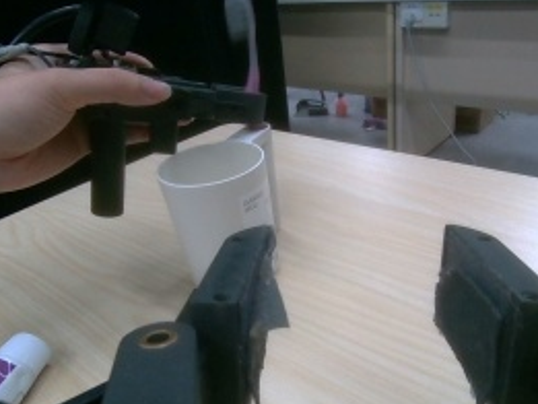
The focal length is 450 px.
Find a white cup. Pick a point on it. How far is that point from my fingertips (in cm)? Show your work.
Where the fingertips would meet: at (352, 257), depth: about 11.2 cm
White cup: at (213, 203), depth: about 28.9 cm
Forward = object depth - fingertip depth = 28.9 - 11.2 = 17.7 cm
Right of the fingertips: about -7.5 cm
Down from the fingertips: about -2.5 cm
Straight-line distance = sqrt(forward^2 + right^2 + down^2) = sqrt(17.7^2 + (-7.5)^2 + (-2.5)^2) = 19.4 cm
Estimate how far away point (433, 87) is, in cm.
166.8
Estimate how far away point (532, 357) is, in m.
0.072
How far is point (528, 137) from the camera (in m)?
2.096
